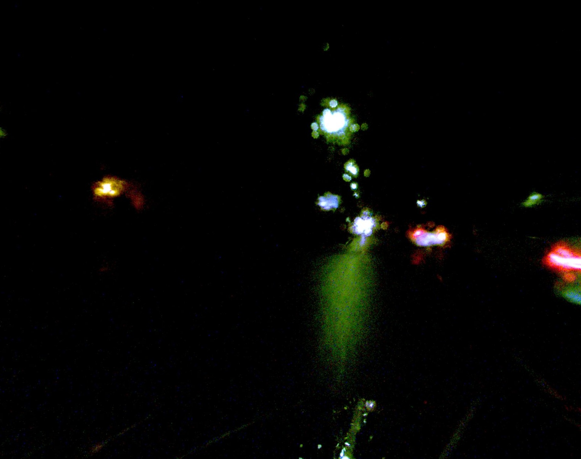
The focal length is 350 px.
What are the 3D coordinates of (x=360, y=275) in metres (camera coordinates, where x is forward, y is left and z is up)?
(10.45, -2.14, -1.41)

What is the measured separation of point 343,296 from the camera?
7.75 meters

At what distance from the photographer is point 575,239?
4.60m

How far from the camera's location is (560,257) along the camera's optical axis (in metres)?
4.39

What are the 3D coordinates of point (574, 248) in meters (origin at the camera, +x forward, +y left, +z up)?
(4.08, -3.85, -0.26)

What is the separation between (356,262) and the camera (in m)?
13.2

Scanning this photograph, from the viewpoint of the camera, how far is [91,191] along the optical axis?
113ft

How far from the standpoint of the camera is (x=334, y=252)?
58.5ft

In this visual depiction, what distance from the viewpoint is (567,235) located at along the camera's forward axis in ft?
14.8

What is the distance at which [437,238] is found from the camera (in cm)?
1793

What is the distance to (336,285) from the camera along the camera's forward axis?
898 centimetres
